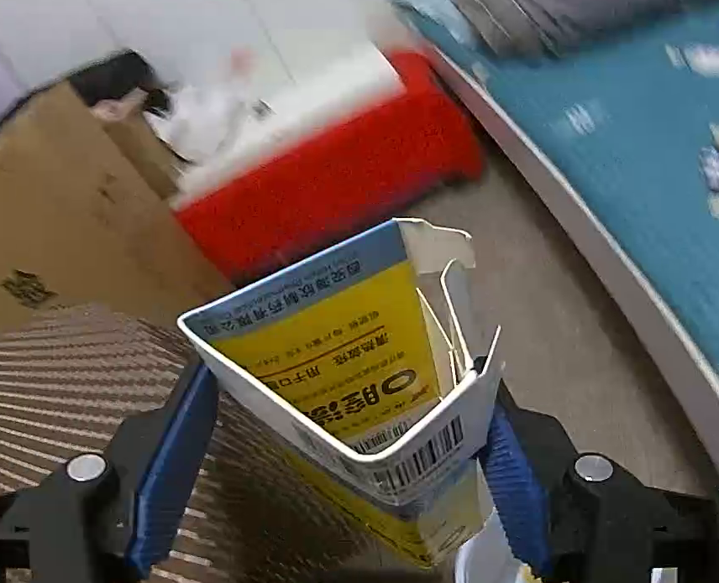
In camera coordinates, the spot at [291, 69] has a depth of 143.6cm.
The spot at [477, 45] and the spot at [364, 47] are 51.0cm apart.
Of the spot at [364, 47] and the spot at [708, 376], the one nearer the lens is the spot at [708, 376].
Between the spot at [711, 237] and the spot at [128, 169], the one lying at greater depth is the spot at [128, 169].
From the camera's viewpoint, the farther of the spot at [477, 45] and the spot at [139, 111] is the spot at [139, 111].
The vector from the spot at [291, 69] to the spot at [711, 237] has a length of 127.8cm.
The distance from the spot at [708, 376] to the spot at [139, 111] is 134.1cm.
